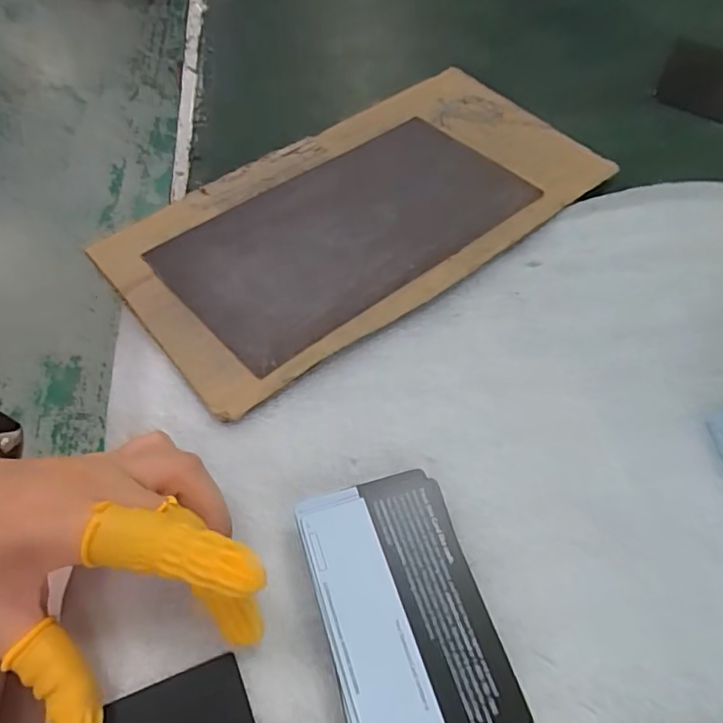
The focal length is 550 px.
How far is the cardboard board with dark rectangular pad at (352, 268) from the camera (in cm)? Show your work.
Endpoints: (152, 341), (528, 110)
Real size ≈ 24.5 cm
Size in the image = √((528 − 152)² + (341 − 110)²) = 441 px
Depth = focal length × real size ÷ size in the image = 550 × 24.5 ÷ 441 = 30.6 cm
